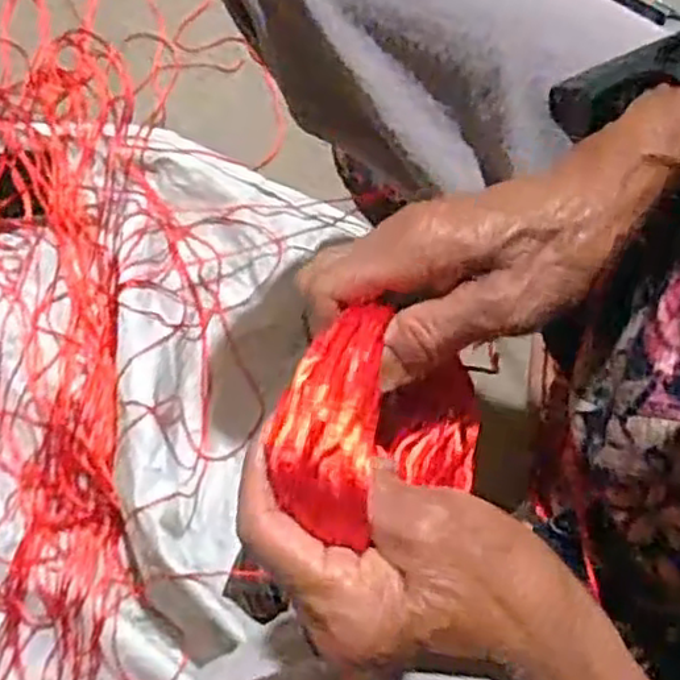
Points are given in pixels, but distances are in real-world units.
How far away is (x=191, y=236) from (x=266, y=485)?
60.2 cm

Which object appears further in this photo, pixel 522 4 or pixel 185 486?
pixel 185 486

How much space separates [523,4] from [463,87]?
0.054 meters

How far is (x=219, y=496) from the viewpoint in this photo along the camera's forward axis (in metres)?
0.813

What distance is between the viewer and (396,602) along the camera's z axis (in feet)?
0.856

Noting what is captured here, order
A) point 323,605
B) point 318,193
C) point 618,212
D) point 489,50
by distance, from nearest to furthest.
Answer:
point 323,605 → point 618,212 → point 489,50 → point 318,193

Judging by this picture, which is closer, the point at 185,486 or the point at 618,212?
the point at 618,212

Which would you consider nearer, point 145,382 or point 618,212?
point 618,212

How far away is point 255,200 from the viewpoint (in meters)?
0.857

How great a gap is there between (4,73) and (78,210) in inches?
7.37

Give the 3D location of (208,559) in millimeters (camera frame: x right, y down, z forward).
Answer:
(-117, 195, 789)

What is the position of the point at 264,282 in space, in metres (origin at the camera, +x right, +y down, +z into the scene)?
(-0.077, -0.061, 0.858)

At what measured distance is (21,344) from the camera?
0.865 m

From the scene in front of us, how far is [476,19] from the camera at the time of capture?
16.27 inches

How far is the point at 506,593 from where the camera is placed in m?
0.267

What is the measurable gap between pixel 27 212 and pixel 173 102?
0.192 meters

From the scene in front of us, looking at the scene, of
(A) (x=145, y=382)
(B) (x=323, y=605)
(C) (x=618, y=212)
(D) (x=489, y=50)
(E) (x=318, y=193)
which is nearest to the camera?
(B) (x=323, y=605)

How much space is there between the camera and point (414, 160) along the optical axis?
461mm

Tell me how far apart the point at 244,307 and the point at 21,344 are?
8.88 inches

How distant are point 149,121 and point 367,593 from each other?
0.724 metres

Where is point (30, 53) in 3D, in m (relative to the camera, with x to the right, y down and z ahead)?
(-0.342, -0.319, 0.908)

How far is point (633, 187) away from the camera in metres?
0.302

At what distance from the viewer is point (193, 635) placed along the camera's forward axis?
79.1cm
